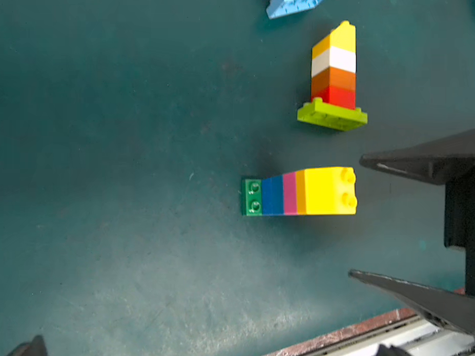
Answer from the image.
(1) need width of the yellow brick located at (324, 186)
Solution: Around 4.1 cm
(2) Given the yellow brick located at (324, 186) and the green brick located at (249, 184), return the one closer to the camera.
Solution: The yellow brick
